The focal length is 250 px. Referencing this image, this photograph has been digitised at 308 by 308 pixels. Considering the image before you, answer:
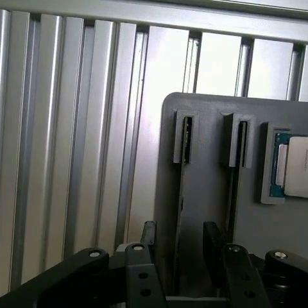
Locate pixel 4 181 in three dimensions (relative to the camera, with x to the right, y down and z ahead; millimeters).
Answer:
(-115, 21, 195)

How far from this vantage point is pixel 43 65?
0.630ft

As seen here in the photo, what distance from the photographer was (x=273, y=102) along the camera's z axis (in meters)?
0.18

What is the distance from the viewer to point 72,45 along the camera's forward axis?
0.19 m

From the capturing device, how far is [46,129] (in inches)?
7.63

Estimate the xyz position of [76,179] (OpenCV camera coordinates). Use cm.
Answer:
(-6.0, 2.0, 19.6)

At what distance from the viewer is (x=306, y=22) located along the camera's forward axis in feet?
0.62

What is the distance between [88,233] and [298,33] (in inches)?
8.72

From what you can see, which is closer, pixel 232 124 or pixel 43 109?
pixel 232 124

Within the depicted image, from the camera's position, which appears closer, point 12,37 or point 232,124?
point 232,124

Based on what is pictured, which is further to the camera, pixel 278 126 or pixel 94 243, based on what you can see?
pixel 94 243

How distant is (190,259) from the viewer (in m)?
0.19

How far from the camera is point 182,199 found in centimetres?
17.6

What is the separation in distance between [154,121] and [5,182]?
0.407 feet

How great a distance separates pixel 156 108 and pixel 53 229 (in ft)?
0.40

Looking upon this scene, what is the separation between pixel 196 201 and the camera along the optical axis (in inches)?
7.30

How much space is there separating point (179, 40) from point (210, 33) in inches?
0.94

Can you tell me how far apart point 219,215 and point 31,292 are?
0.457 feet

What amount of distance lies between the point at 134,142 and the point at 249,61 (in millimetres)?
107

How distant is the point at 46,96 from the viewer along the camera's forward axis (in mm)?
193

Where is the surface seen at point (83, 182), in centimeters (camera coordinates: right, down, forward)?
(-5.4, 2.2, 19.5)
